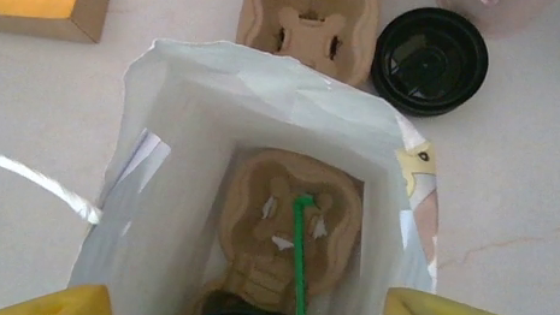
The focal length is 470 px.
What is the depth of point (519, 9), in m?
0.365
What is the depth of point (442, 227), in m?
0.404
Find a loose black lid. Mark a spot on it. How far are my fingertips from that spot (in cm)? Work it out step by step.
Where the fingertips would meet: pixel (248, 309), depth ≈ 9.4 cm
Loose black lid: pixel (430, 60), depth ≈ 40.4 cm
Ahead = object depth - fingertip depth = 40.4 - 9.4 = 31.0 cm
Right of the fingertips ≈ 16.0 cm
Down from the fingertips ≈ -10.2 cm
Distance = sqrt(ahead^2 + right^2 + down^2) = sqrt(31.0^2 + 16.0^2 + (-10.2)^2) = 36.3 cm
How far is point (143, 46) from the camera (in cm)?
46.3
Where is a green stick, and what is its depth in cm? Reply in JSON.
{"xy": [301, 297], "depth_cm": 37.5}
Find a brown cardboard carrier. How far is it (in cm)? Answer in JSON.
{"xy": [286, 213], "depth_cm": 41.7}
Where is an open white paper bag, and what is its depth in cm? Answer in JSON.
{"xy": [148, 213], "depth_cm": 23.8}
